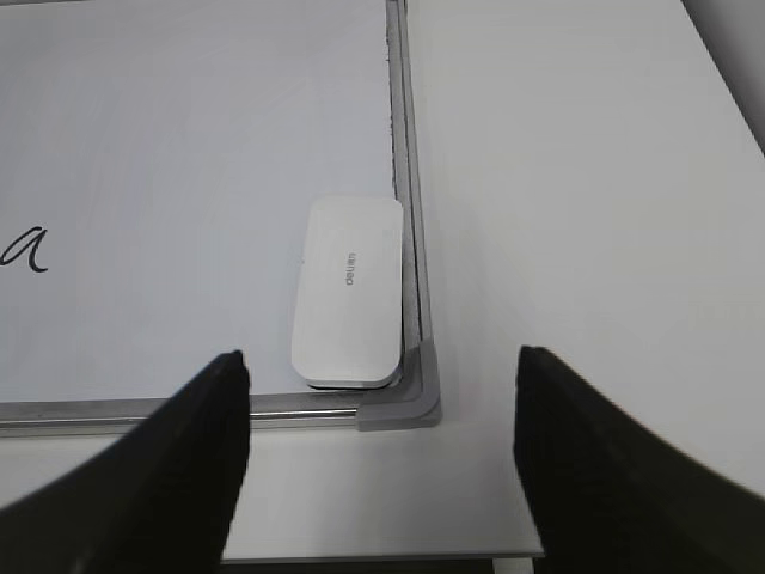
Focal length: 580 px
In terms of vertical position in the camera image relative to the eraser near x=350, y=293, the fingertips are further down.
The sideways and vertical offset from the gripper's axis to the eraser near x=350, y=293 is 0.014 meters to the left and 0.088 meters down.
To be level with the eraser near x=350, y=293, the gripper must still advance 0.215 meters.
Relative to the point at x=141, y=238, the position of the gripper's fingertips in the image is lower.
